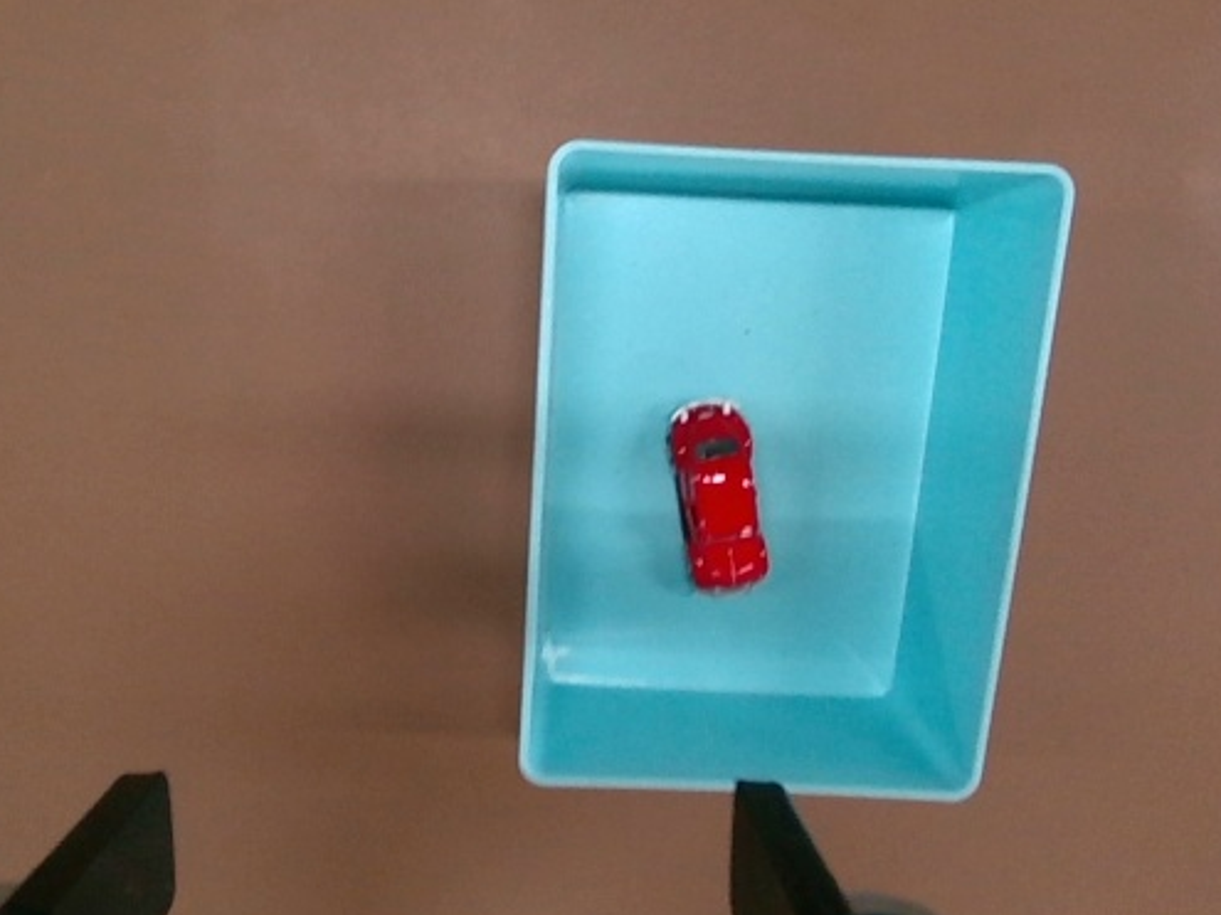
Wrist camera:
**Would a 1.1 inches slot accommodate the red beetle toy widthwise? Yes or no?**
no

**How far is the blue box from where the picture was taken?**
19.3 inches

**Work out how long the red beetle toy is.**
4.2 inches

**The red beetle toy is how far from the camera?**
20.4 inches

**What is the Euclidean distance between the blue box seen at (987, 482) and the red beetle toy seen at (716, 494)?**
5.4 inches

